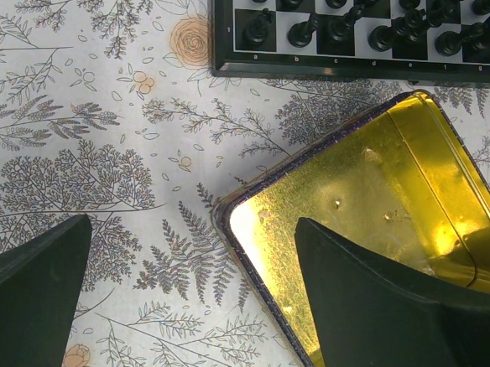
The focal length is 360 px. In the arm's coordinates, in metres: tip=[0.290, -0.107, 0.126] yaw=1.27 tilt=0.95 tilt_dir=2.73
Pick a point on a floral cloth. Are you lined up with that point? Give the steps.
Floral cloth: at (39, 108)
Spot straight below the gripper: (173, 215)
Offset right in the picture: about -0.097 m
Offset up in the picture: about 0.077 m
Picture right, in the arm's axes = (cos(yaw), sin(yaw)) = (cos(1.27), sin(1.27)) = (0.296, 0.955)
Picture up, in the arm's axes = (-sin(yaw), cos(yaw)) = (-0.955, 0.296)
Move = offset right * picture right + offset up * picture up = -0.097 * (0.296, 0.955) + 0.077 * (-0.955, 0.296) = (-0.102, -0.070) m
Target = tip + move = (0.290, -0.107) + (-0.102, -0.070) = (0.188, -0.177) m
Distance to move = sqrt((-0.102)^2 + (-0.070)^2) = 0.124 m
Lined up (within 0.02 m)? 0.124 >= 0.02, so no
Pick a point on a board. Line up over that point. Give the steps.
Board: at (483, 68)
Spot straight below the gripper: (173, 215)
Offset right in the picture: about 0.253 m
Offset up in the picture: about 0.120 m
Picture right, in the arm's axes = (cos(yaw), sin(yaw)) = (cos(1.27), sin(1.27)) = (0.296, 0.955)
Picture up, in the arm's axes = (-sin(yaw), cos(yaw)) = (-0.955, 0.296)
Move = offset right * picture right + offset up * picture up = 0.253 * (0.296, 0.955) + 0.120 * (-0.955, 0.296) = (-0.040, 0.277) m
Target = tip + move = (0.290, -0.107) + (-0.040, 0.277) = (0.250, 0.170) m
Distance to move = sqrt((-0.040)^2 + 0.277^2) = 0.280 m
Already lined up (within 0.02 m)? 0.280 >= 0.02, so no
